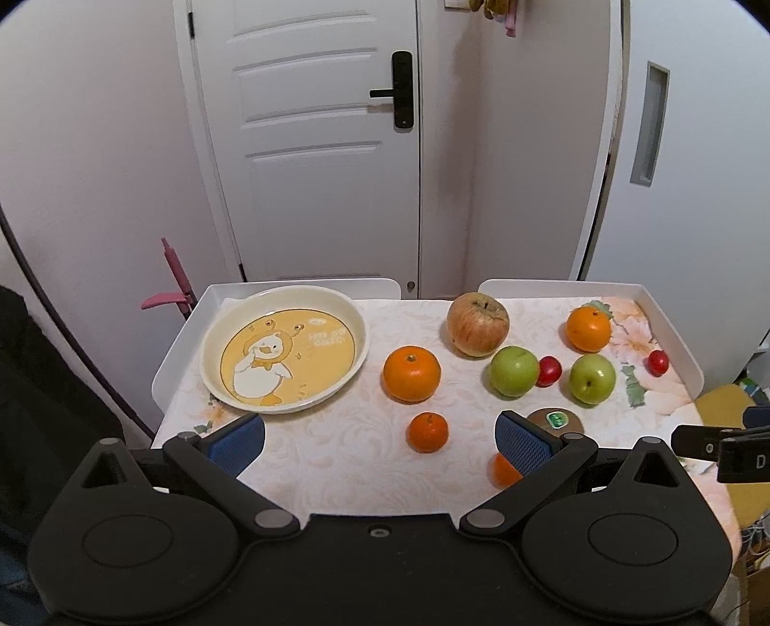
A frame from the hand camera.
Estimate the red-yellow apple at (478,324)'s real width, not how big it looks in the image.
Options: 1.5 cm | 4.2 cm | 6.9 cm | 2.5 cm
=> 6.9 cm
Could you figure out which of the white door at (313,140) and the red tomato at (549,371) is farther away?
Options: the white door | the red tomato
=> the white door
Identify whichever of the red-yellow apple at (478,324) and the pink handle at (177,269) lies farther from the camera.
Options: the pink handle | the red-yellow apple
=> the pink handle
